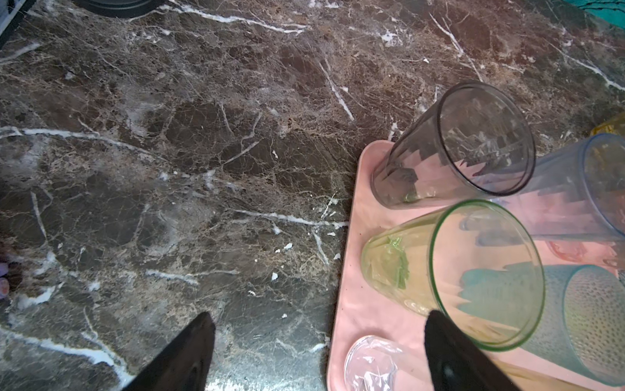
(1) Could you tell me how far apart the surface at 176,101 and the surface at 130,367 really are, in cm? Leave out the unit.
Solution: 23.8
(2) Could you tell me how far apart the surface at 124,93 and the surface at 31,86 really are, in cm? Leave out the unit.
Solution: 8.2
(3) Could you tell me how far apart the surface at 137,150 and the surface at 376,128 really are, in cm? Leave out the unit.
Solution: 27.1
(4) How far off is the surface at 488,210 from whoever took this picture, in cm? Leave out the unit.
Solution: 17.7
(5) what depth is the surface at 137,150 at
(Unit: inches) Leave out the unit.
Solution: 10.6
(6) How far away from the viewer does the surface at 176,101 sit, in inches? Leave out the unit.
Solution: 11.2
